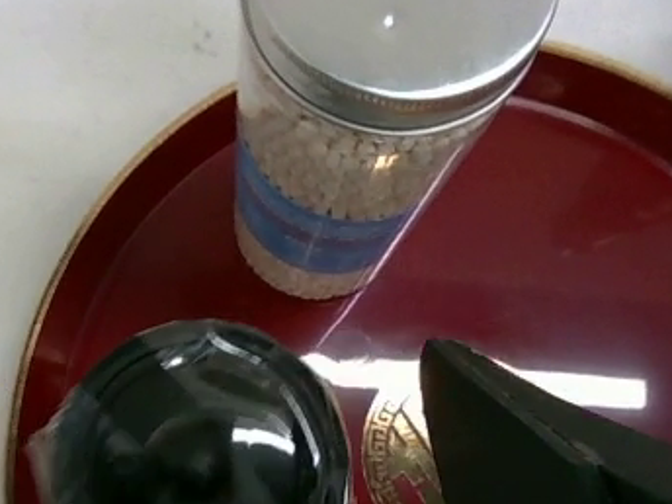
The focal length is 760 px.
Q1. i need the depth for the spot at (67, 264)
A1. Roughly 24.3 centimeters.

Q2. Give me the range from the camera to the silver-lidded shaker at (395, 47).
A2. Roughly 13.9 centimeters.

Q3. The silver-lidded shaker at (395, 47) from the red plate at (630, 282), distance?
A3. Roughly 19.2 centimeters.

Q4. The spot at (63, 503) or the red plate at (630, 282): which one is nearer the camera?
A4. The spot at (63, 503).

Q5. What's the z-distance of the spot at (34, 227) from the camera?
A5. Roughly 27.0 centimeters.

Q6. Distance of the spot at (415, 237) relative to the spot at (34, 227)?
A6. Roughly 14.1 centimeters.

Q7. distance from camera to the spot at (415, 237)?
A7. Roughly 29.0 centimeters.

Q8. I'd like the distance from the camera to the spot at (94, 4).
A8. Roughly 29.9 centimeters.

